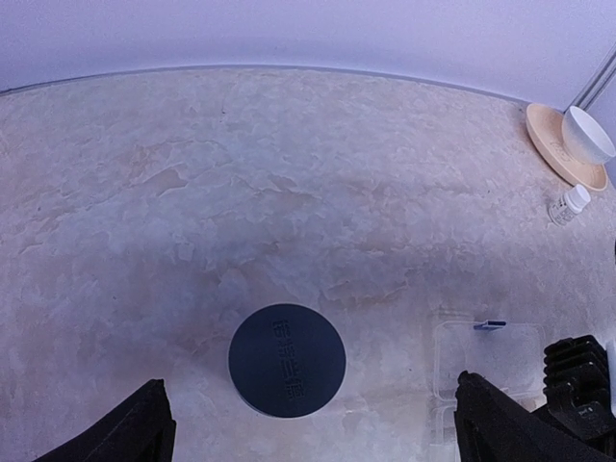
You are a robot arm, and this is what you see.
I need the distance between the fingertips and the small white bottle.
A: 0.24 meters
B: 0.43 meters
B
